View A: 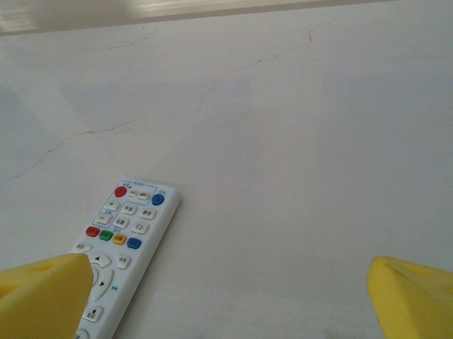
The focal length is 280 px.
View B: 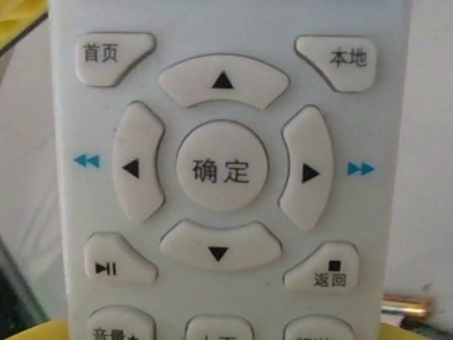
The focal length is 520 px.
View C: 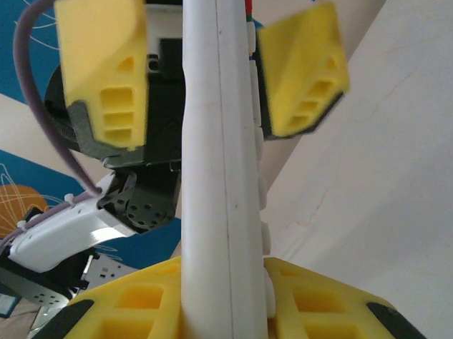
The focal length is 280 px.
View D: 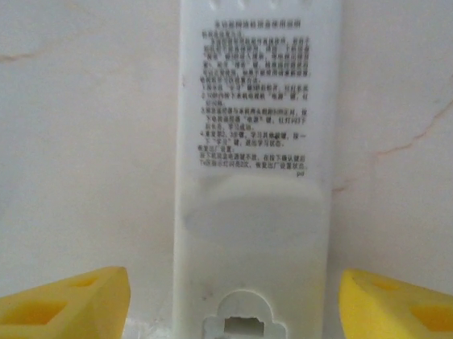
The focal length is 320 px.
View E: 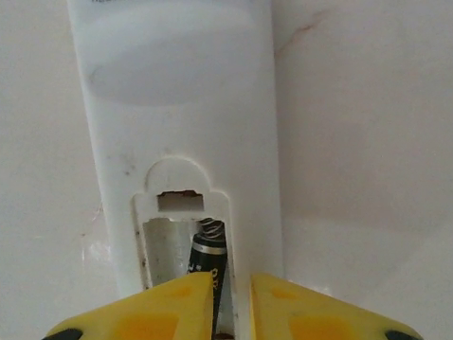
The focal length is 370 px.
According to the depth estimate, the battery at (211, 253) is 10 centimetres from the camera.
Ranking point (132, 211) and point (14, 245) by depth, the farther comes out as point (14, 245).
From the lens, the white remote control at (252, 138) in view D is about 10 centimetres away.
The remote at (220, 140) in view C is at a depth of 7 centimetres.
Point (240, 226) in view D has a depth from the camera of 10 centimetres.
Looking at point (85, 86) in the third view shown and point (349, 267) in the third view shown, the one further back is point (349, 267) in the third view shown.
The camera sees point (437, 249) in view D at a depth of 11 centimetres.
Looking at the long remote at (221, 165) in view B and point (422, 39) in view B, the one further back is point (422, 39) in view B.
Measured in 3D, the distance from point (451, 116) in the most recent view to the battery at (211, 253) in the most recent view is 7 centimetres.
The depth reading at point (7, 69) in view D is 12 centimetres.
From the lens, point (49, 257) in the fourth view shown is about 13 centimetres away.
